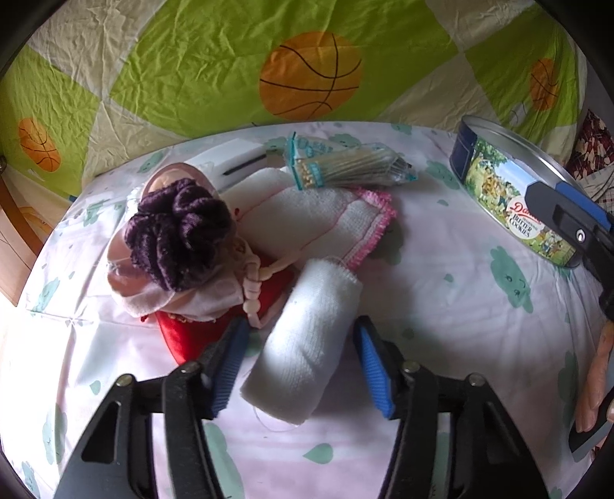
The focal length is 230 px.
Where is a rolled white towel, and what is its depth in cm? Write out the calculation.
Pixel: (307, 338)
Opposite edges: (274, 324), (340, 358)
Size in pixels = √((340 - 274)² + (358 - 324)²) = 74 px
True size ≈ 3.3 cm
Distance from the camera = focal length · true size / size in pixels = 230 · 3.3 / 74 = 10.3 cm
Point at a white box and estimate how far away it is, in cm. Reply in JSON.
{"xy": [234, 161], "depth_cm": 21.4}
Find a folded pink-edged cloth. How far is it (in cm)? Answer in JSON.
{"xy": [329, 222], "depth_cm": 15.2}
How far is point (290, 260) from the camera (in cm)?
13.5
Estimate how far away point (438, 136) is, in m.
0.308
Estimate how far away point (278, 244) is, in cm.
14.3
